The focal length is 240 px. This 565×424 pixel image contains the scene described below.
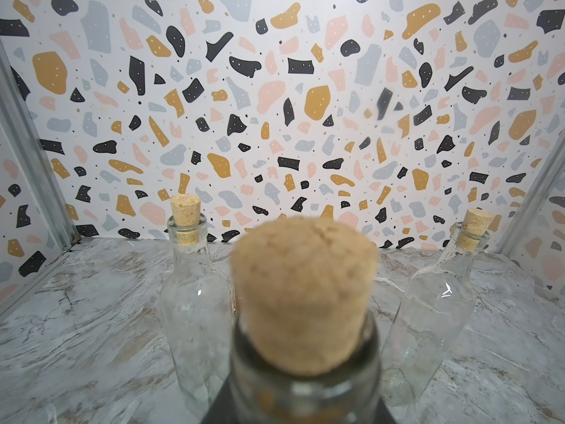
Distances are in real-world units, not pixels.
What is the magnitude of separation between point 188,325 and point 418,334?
251 millimetres

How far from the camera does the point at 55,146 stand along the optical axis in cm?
52.9

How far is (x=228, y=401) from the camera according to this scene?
0.07 metres

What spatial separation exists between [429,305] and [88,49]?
662 mm

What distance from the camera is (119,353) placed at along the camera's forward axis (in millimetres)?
362

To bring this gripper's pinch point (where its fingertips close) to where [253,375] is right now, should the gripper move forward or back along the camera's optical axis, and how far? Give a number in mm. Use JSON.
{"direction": "back", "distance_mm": 33}

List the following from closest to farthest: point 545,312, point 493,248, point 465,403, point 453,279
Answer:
1. point 453,279
2. point 465,403
3. point 545,312
4. point 493,248

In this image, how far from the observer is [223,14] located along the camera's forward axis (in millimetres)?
447

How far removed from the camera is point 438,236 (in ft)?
2.19

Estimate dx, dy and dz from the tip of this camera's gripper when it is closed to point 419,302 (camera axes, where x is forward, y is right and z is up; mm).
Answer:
(159, 147, -41)

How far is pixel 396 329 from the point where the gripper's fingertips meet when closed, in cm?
25.7

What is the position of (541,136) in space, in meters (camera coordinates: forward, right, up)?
(0.550, 0.651, 0.177)

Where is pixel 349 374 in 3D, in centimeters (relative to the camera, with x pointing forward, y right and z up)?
(5.7, 1.7, -3.8)

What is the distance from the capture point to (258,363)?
6.0cm

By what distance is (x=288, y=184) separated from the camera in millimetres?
588

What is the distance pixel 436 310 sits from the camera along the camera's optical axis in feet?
0.79

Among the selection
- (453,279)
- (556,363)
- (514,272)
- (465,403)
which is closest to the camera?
(453,279)

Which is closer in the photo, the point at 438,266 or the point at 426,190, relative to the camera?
the point at 438,266

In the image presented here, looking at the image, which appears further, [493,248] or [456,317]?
[493,248]

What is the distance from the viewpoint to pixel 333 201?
2.009 feet

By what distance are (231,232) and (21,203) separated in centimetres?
41.4

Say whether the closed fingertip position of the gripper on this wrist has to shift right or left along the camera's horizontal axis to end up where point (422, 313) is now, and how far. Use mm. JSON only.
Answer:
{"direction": "right", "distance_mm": 150}

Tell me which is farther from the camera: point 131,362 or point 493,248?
point 493,248

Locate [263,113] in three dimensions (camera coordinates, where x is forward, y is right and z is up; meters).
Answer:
(0.519, -0.038, 0.195)

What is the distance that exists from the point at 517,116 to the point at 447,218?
27.2 centimetres

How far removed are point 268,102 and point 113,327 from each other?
1.548 ft

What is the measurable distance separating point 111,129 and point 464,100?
76.1cm
